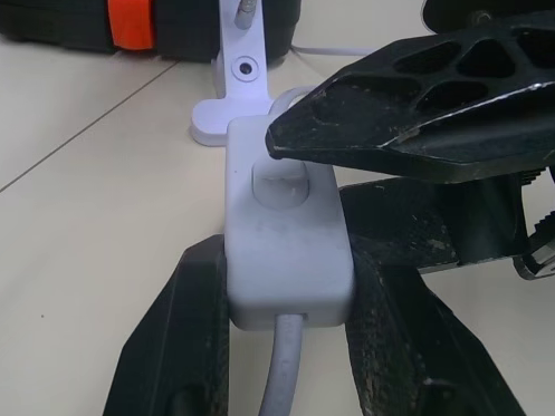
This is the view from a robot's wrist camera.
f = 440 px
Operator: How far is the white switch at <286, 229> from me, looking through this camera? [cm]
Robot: It's about 8.3 centimeters away.
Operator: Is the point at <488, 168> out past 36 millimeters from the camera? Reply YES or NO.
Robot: YES
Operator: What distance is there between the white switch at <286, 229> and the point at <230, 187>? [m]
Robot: Roughly 0.015 meters.
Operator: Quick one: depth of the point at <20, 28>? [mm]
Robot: 318 millimeters, roughly.
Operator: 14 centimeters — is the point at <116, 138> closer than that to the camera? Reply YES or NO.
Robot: NO
